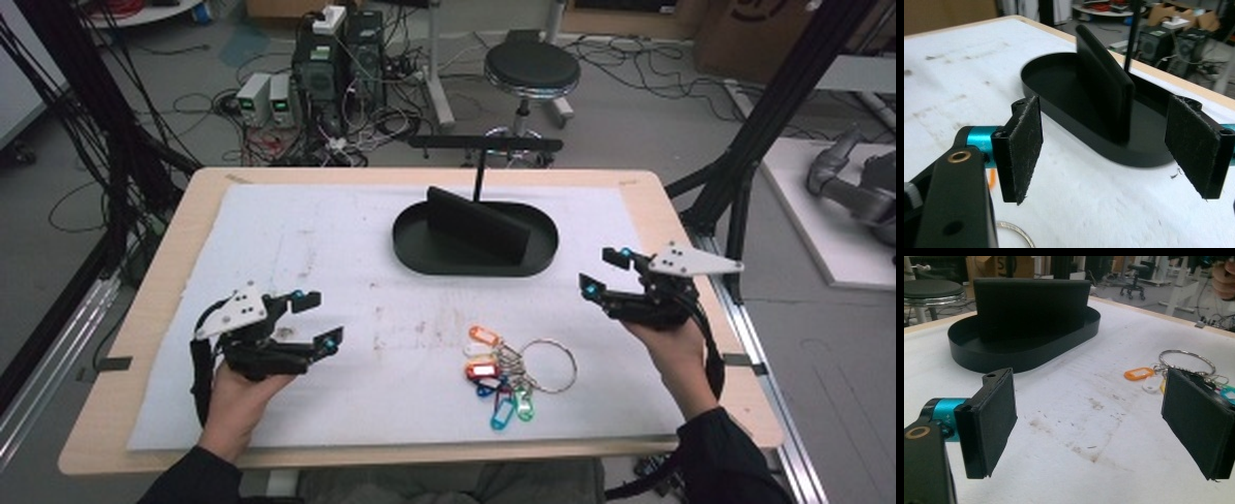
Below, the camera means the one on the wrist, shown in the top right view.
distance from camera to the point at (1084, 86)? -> 38.4 cm or so.
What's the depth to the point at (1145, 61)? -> Around 162.0 cm.
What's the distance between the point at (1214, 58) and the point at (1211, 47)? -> Estimated: 24.9 cm.
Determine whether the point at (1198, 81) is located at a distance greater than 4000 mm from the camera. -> no
